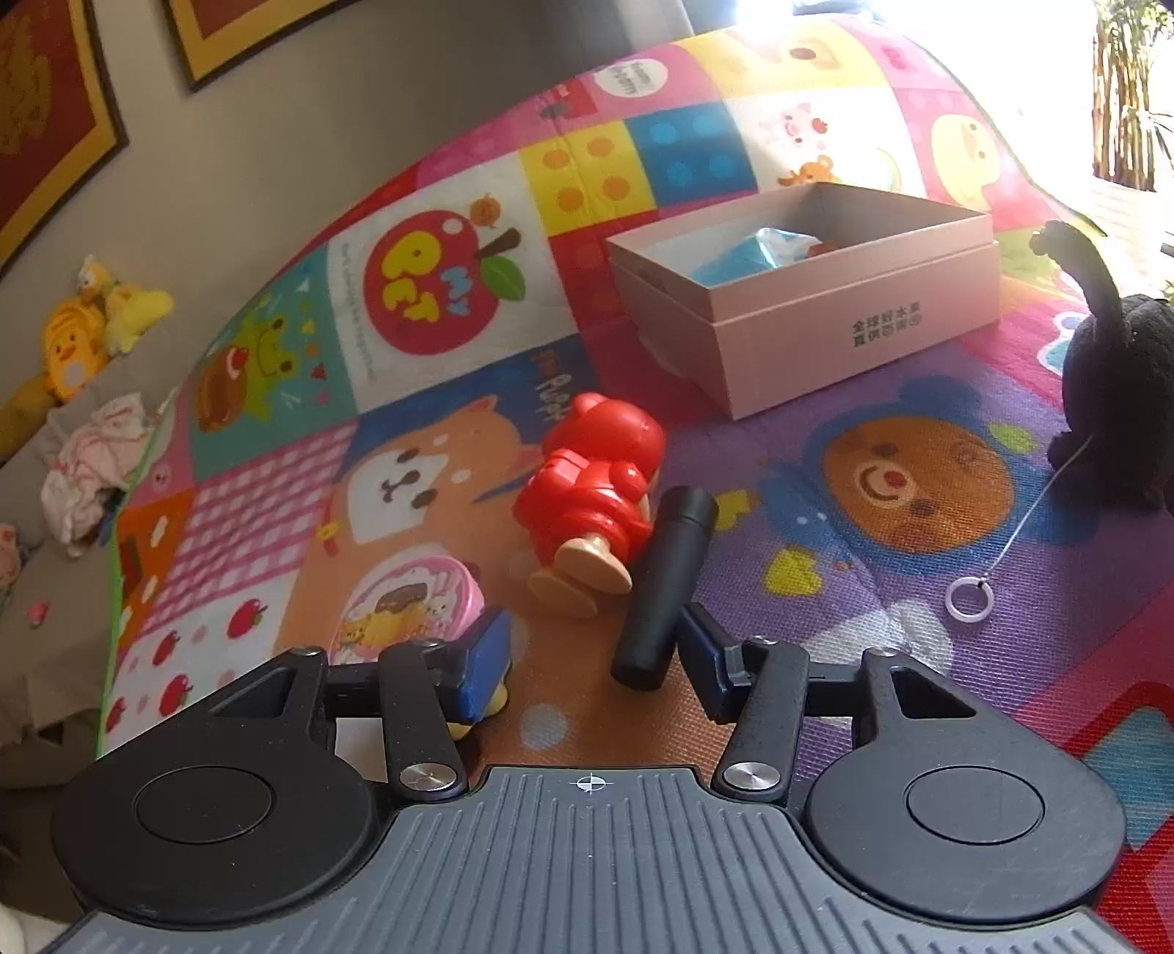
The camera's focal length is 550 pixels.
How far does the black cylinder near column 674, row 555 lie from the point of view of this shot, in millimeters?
169 millimeters.
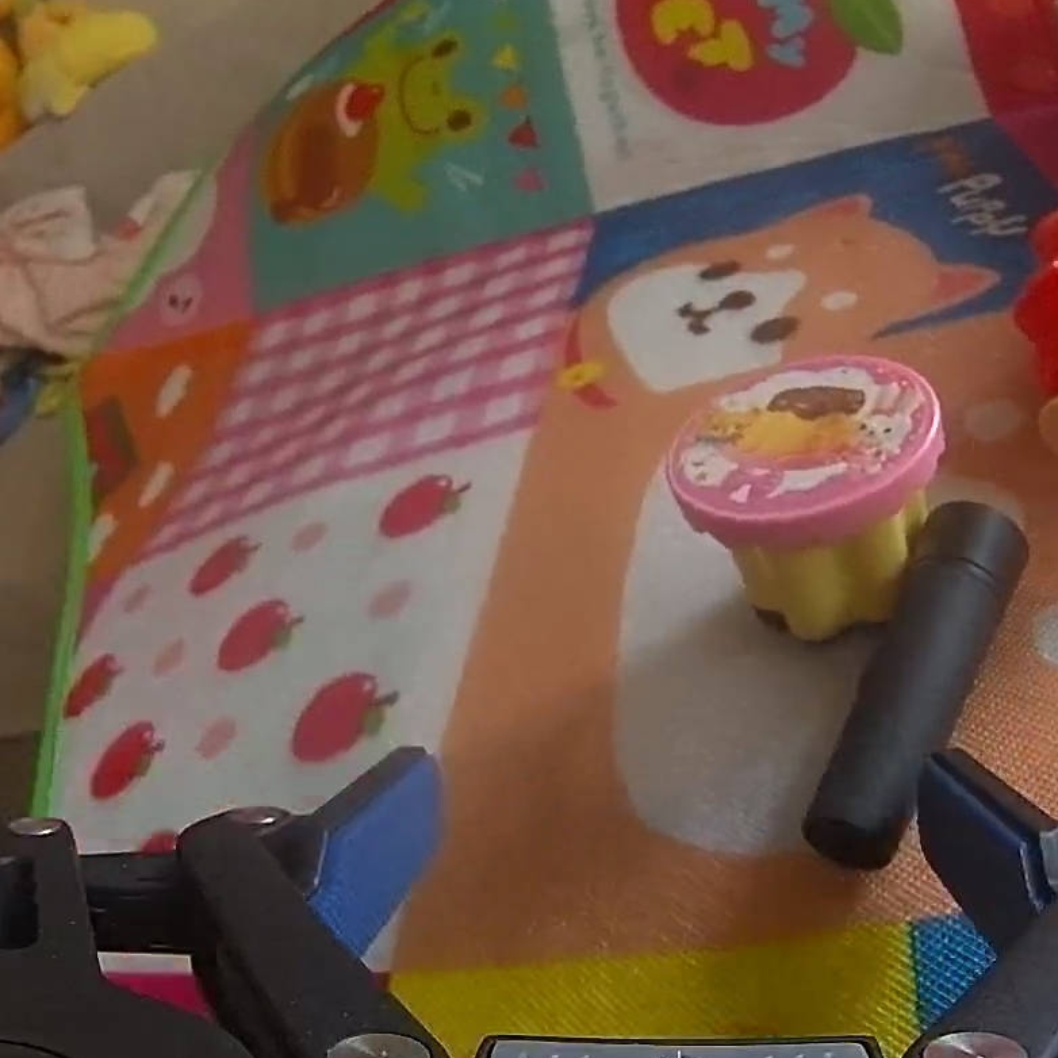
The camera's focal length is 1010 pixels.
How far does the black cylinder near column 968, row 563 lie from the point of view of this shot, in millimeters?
183 millimeters.
